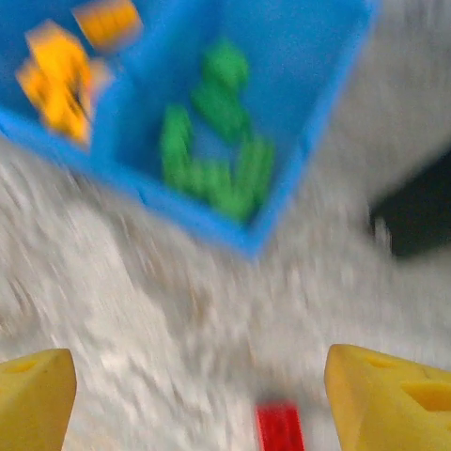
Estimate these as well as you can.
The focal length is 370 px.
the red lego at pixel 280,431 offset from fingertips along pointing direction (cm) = 11.8
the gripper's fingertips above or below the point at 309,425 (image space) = above
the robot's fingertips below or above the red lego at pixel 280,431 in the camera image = above
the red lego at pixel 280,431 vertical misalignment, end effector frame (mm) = down: 193
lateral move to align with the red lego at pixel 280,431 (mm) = right: 64
